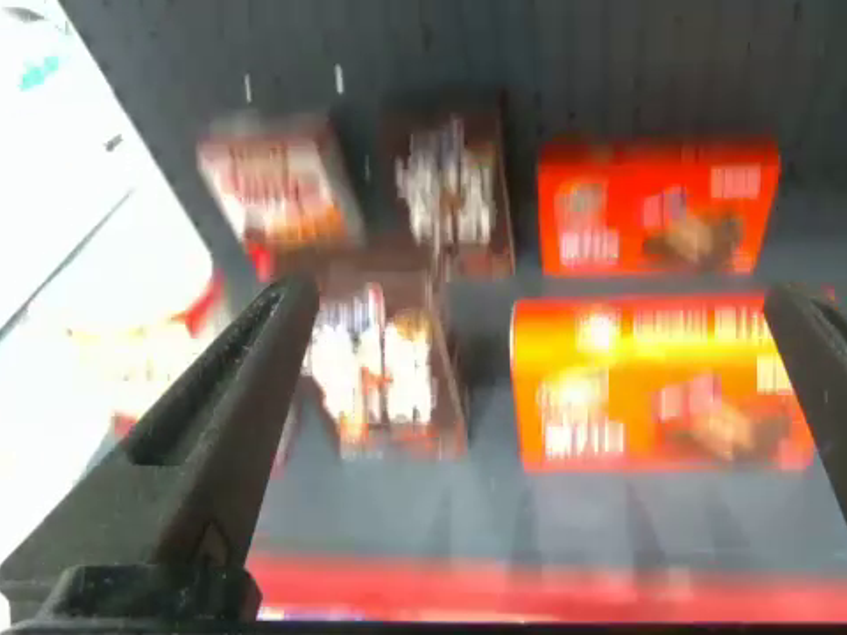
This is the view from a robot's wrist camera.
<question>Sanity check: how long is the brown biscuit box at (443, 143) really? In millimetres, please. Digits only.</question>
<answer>132</answer>
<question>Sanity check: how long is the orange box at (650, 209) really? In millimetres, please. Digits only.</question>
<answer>173</answer>
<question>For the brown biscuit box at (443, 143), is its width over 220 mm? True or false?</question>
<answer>false</answer>
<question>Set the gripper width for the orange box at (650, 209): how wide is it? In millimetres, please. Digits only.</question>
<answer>98</answer>
